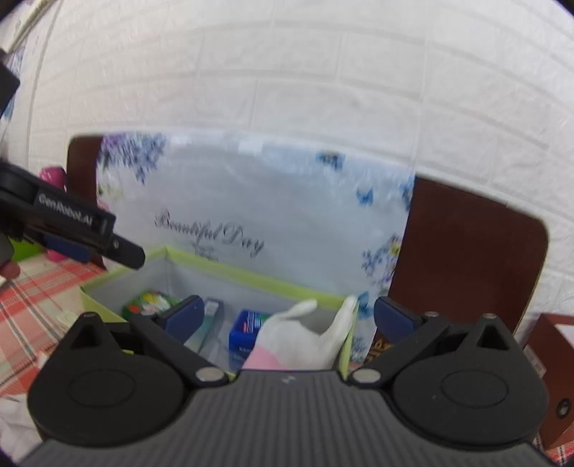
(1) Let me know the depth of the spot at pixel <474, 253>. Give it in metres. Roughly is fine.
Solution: 0.25m
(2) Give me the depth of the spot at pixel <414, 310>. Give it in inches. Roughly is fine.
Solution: 11in
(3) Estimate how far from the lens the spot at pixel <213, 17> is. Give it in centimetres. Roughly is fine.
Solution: 29cm
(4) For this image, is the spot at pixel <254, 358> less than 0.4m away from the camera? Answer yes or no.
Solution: yes
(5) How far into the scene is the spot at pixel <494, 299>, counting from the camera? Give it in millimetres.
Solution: 253mm
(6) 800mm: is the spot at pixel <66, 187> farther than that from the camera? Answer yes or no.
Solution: no
